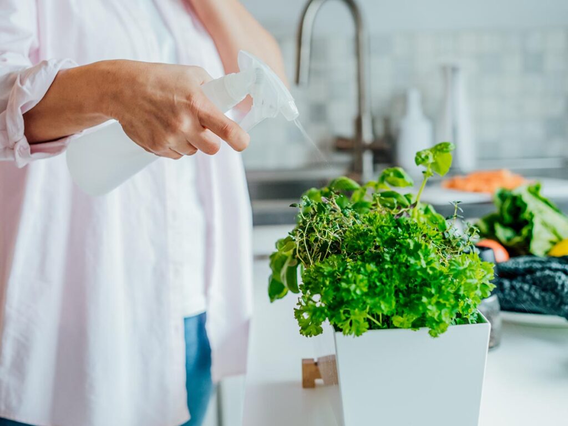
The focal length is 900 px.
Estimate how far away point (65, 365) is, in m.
1.104
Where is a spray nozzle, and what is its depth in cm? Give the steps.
Position in the image: (256, 88)
Endpoints: (212, 80), (297, 108)
Apparent span = sqrt((297 - 212)^2 + (108 - 80)^2) = 89 px
Actual span: about 7.9 cm
Distance = focal length * actual span / apparent span = 900 * 7.9 / 89 = 79.9 cm
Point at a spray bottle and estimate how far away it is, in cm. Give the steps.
Position in the image: (130, 158)
Endpoints: (70, 173), (280, 81)
Apparent span = sqrt((280 - 70)^2 + (173 - 81)^2) = 229 px
Actual span: about 22.5 cm
Distance = focal length * actual span / apparent span = 900 * 22.5 / 229 = 88.4 cm
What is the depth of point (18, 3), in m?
0.979
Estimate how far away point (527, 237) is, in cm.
123.1
